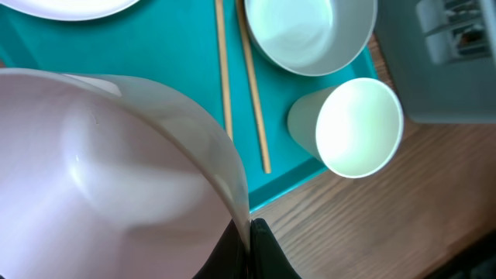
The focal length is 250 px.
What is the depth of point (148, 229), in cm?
14.1
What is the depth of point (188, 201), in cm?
13.9
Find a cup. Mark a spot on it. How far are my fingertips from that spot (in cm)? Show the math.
Where the fingertips would meet: pixel (246, 229), depth ≈ 9.5 cm
Cup: pixel (345, 119), depth ≈ 19.4 cm
Ahead = object depth - fingertip depth = 19.4 - 9.5 = 9.9 cm
Right of the fingertips ≈ 7.5 cm
Down from the fingertips ≈ -5.0 cm
Distance = √(ahead² + right² + down²) = √(9.9² + 7.5² + (-5.0)²) = 13.4 cm
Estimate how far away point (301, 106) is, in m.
0.234
